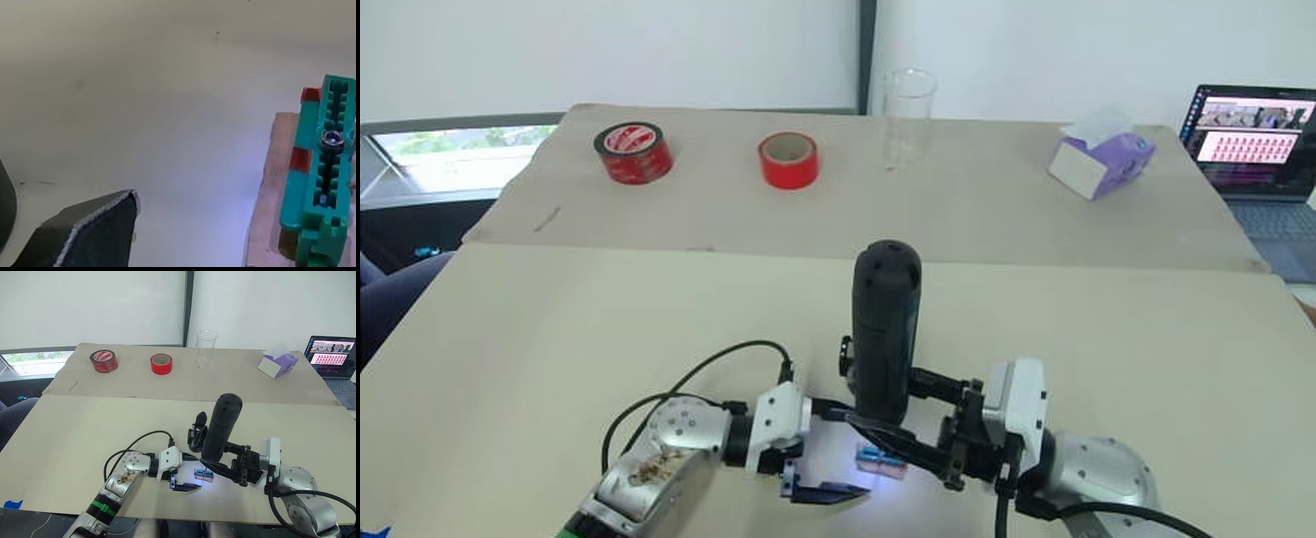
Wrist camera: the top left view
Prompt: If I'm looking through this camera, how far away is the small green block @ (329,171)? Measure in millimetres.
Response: 95 millimetres.

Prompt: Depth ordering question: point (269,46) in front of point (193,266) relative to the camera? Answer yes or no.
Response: No.

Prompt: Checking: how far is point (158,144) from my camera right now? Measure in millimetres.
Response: 130 millimetres.

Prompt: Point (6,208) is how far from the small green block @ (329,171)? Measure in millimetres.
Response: 65 millimetres.

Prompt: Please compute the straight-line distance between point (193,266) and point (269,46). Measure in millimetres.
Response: 80 millimetres.

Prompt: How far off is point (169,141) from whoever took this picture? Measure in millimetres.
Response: 130 millimetres.

